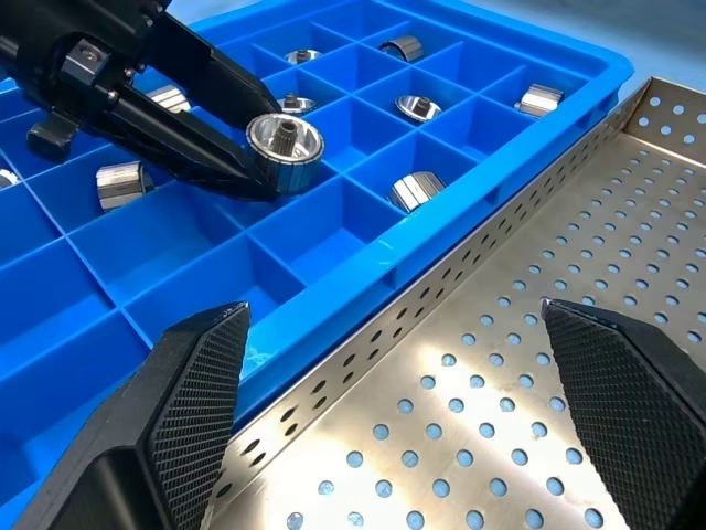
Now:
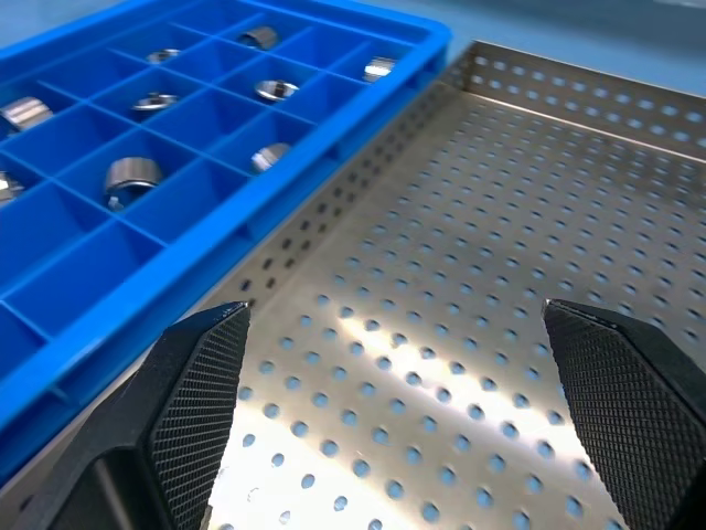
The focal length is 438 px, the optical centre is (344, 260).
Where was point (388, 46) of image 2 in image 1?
[553, 75]
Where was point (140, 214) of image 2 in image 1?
[268, 231]
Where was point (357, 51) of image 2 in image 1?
[514, 75]
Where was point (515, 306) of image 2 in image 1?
hidden
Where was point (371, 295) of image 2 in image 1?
[506, 365]
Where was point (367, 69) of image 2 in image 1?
[526, 97]
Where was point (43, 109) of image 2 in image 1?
[181, 99]
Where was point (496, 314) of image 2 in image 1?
hidden
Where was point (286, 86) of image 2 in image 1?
[430, 105]
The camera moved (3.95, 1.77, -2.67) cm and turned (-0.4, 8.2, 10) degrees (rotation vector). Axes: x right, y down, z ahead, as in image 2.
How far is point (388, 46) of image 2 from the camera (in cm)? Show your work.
Same point in image 1: (553, 75)
Lens distortion: small
With the camera's turn undone = (553, 75) rotated by (0.4, -8.2, -10) degrees = (448, 54)
Shift in x = 448 - 388 = 60 px
Pixels from centre = 448 - 344 = 104 px
Depth = (focal length × move right - pixels from centre × move ahead) / shift = (438 × 3.95 - 104 × (-2.67)) / 60 = (1730.1 - (-277.68)) / 60 = 2007.78 / 60 = 33.5 cm
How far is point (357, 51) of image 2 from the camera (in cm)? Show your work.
Same point in image 1: (514, 75)
Lens distortion: small
With the camera's turn undone = (514, 75) rotated by (0.4, -8.2, -10) degrees = (413, 58)
Shift in x = 413 - 357 = 56 px
Pixels from centre = 413 - 344 = 69 px
Depth = (focal length × move right - pixels from centre × move ahead) / shift = (438 × 3.95 - 69 × (-2.67)) / 56 = (1730.1 - (-184.23)) / 56 = 1914.33 / 56 = 34.2 cm
